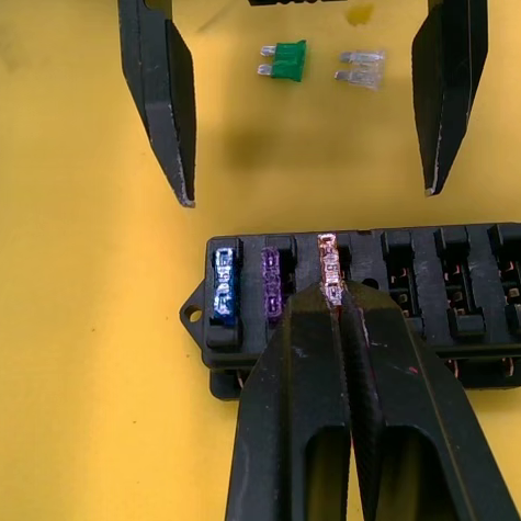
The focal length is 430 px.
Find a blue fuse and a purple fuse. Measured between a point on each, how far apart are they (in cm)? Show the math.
Blue fuse: pixel (225, 293), depth ≈ 11.3 cm
Purple fuse: pixel (271, 286), depth ≈ 11.5 cm
Gap in the image plane ≈ 1.2 cm
Depth gap = 11.5 - 11.3 = 0.2 cm
Total distance = sqrt(gap in the image plane^2 + depth gap^2) = sqrt(1.2^2 + 0.2^2) = 1.2 cm
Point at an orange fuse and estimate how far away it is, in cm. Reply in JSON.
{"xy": [327, 261], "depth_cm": 11.2}
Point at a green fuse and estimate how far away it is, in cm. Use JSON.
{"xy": [287, 61], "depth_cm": 17.1}
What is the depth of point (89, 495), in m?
0.120
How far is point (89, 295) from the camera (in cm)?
14.0
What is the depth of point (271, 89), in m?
0.171
